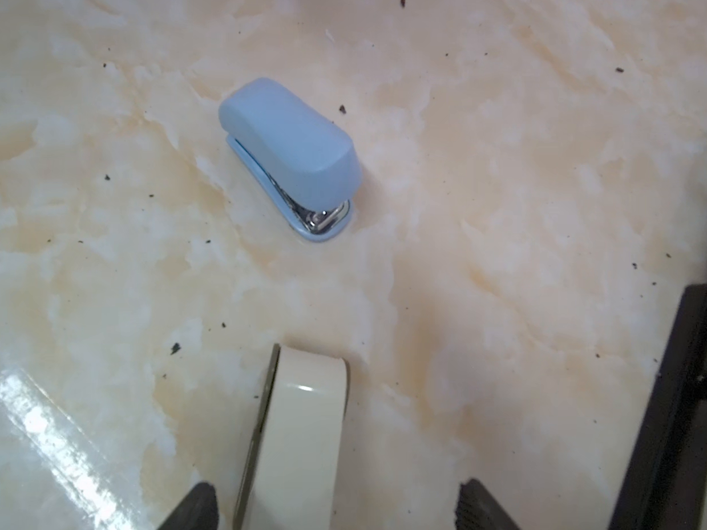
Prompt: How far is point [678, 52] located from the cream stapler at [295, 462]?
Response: Approx. 31.2 cm

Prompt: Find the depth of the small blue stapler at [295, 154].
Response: Approx. 12.8 cm

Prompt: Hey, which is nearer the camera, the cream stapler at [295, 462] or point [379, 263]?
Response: The cream stapler at [295, 462]

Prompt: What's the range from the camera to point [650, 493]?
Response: Approx. 15.2 cm

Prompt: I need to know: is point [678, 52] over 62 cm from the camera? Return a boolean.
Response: False

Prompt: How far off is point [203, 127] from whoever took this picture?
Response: Approx. 16.3 cm

